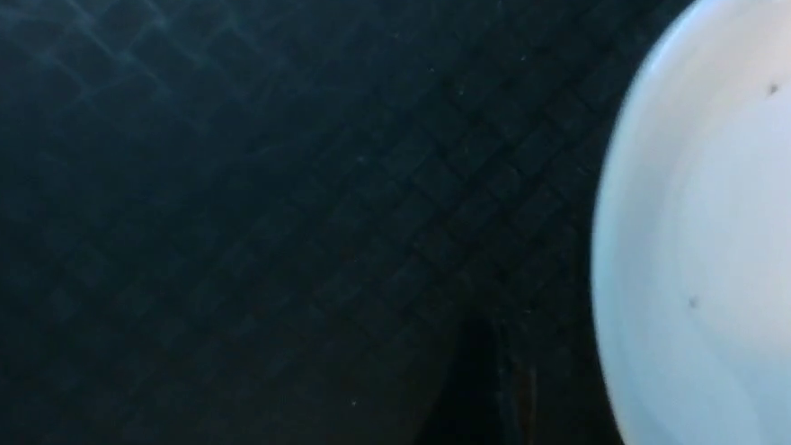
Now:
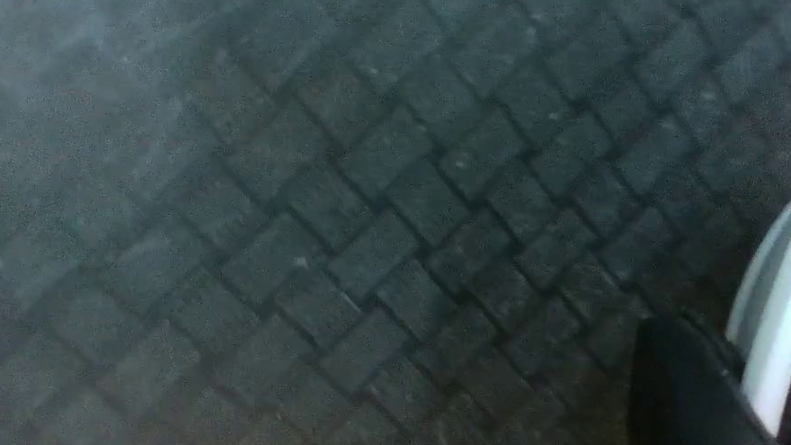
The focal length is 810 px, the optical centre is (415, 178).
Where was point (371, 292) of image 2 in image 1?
[407, 176]
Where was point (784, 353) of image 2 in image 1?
moved
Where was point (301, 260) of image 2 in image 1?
[360, 155]
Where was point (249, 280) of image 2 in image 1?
[328, 168]
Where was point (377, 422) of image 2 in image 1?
[419, 265]
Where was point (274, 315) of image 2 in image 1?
[346, 191]
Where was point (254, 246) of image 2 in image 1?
[330, 146]
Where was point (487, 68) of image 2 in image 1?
[471, 26]
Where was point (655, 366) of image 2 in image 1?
on the gripper
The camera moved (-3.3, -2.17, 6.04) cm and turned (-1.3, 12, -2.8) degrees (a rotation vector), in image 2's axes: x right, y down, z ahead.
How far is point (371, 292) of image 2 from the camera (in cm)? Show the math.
In image 1: (407, 176)
Lens distortion: small
With the camera's turn undone = (407, 176) rotated by (1.3, -12, 2.8) degrees = (235, 153)
Parallax in y = 153 - 292 = -139 px
Pixels from centre = 153 - 178 = -25 px
Depth = (focal length × move down - pixels from centre × move ahead) / parallax = (810 × (-2.17) - (-25) × 6.04) / (-139) = (-1757.7 - (-151)) / (-139) = -1606.7 / (-139) = 11.6 cm
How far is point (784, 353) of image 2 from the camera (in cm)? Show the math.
In image 1: it moved, so can't triangulate
Estimated depth ≈ 9.5 cm
